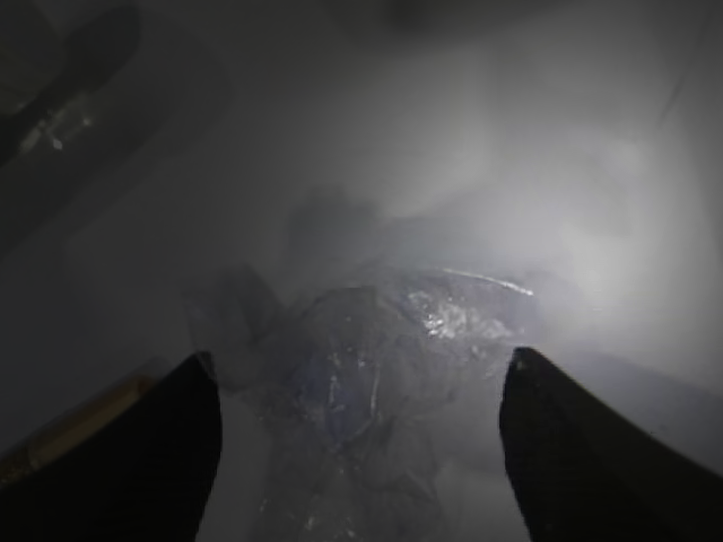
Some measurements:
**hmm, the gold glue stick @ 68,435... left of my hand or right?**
Left

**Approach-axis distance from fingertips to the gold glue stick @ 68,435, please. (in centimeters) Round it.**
1 centimetre

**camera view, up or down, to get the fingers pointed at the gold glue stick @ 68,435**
Down

